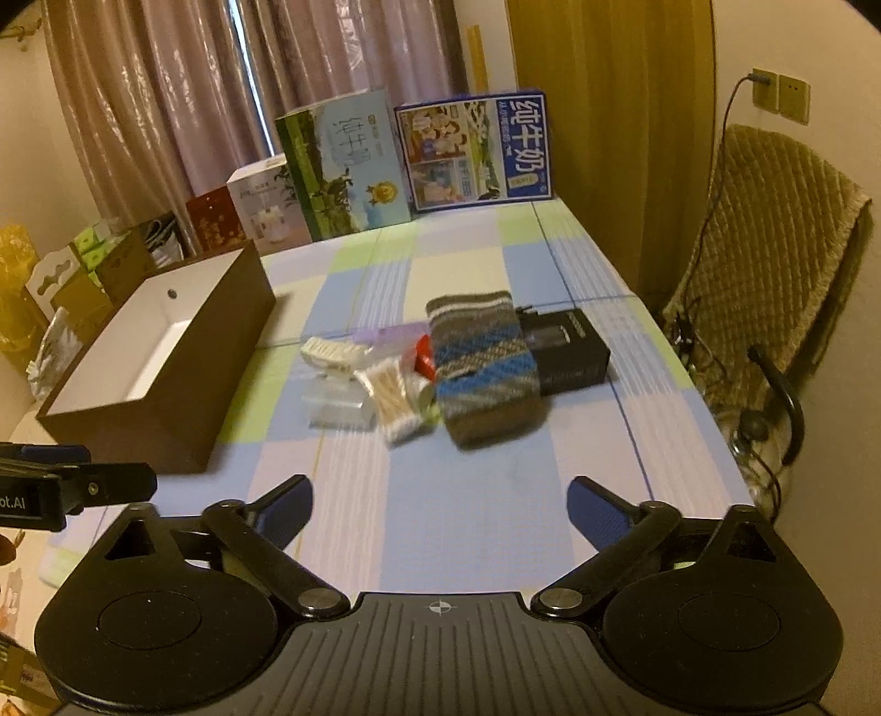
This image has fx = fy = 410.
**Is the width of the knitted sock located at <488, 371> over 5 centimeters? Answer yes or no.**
yes

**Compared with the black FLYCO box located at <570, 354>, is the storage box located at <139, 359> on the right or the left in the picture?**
left

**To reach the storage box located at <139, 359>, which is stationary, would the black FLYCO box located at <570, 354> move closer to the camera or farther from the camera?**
farther

